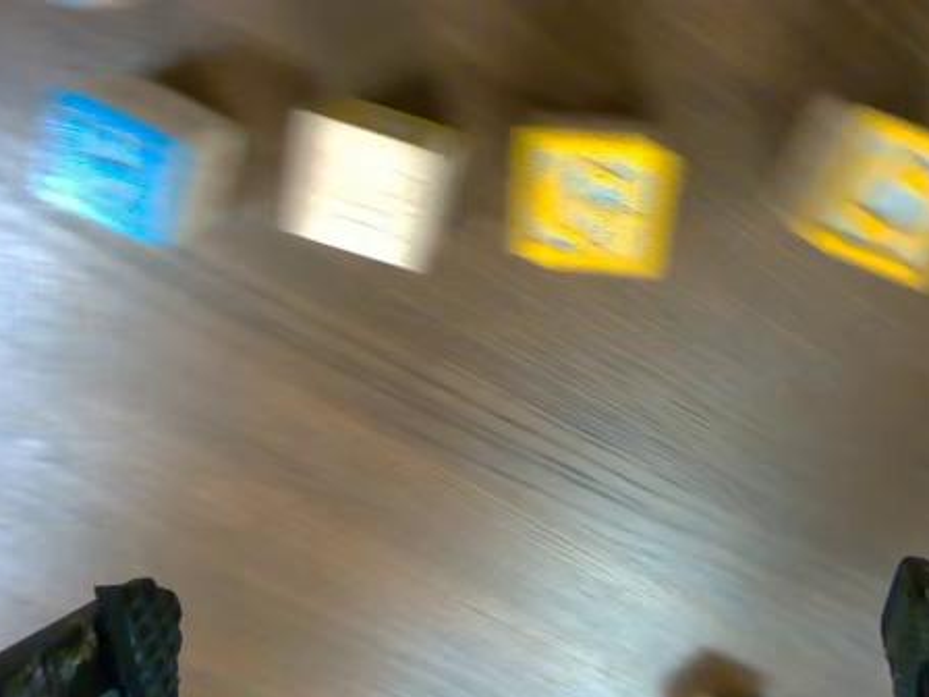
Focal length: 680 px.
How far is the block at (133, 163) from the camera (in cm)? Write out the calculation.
Actual size: about 3.9 cm
Edge pixels: (106, 227), (166, 90)
Size in the image = sqrt((166 - 106)^2 + (227 - 90)^2) = 150 px
Distance from the camera = focal length * actual size / size in the image = 680 * 3.9 / 150 = 17.7 cm
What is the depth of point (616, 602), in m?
0.259
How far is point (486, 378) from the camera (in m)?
0.217
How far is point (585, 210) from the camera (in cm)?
15.6
